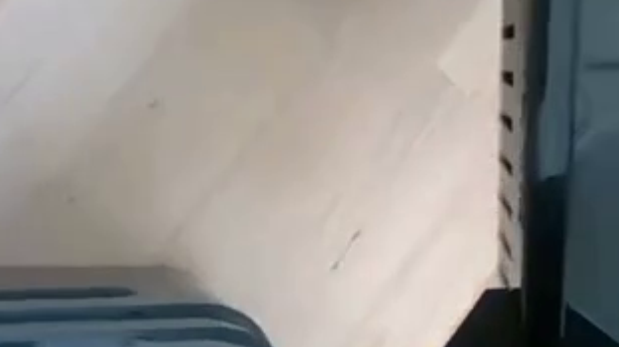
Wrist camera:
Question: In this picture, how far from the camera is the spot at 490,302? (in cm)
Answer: 9.6 centimetres

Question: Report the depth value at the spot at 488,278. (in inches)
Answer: 12.9 inches

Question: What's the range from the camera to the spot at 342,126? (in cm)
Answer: 29.5 centimetres

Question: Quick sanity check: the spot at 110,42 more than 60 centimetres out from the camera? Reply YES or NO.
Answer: NO

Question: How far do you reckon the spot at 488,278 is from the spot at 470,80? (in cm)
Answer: 10.2 centimetres

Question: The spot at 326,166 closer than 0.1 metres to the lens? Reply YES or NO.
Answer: NO

